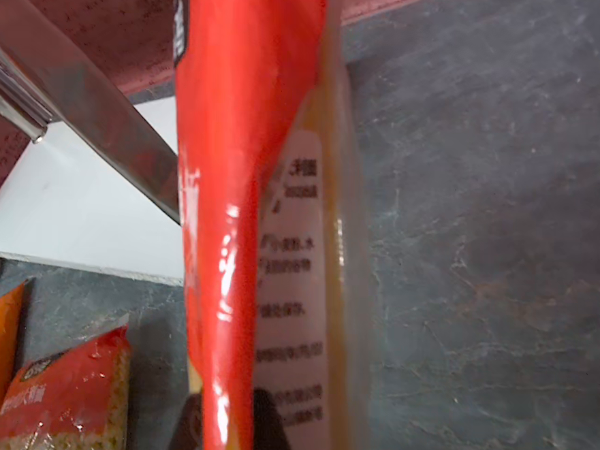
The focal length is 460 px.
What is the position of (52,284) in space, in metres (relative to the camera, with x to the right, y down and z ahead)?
(-0.310, 0.069, 0.540)

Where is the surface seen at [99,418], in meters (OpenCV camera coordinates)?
(-0.157, 0.138, 0.352)

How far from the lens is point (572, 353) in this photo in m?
0.286

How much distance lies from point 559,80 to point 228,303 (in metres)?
0.373

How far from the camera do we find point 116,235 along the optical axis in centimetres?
41.2

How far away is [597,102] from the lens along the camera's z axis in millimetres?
346

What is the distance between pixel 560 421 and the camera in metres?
0.276

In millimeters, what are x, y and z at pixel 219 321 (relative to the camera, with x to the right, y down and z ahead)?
(-13, 13, 70)

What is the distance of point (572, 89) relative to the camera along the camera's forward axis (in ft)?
1.175

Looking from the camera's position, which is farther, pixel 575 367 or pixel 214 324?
pixel 575 367

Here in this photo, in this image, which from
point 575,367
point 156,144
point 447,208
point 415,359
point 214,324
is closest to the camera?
point 214,324

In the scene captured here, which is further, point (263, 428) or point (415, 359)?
point (415, 359)

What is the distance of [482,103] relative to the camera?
385mm

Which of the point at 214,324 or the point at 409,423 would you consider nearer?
the point at 214,324

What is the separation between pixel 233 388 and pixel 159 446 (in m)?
0.344

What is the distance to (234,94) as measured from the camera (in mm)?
67

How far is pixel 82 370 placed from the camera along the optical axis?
362mm

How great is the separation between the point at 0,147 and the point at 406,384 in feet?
2.695

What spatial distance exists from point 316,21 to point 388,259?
0.296 metres

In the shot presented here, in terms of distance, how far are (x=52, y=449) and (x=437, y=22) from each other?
478 millimetres

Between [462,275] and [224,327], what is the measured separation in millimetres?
284

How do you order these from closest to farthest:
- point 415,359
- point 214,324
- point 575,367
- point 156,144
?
1. point 214,324
2. point 156,144
3. point 575,367
4. point 415,359

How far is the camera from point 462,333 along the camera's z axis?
12.34 inches
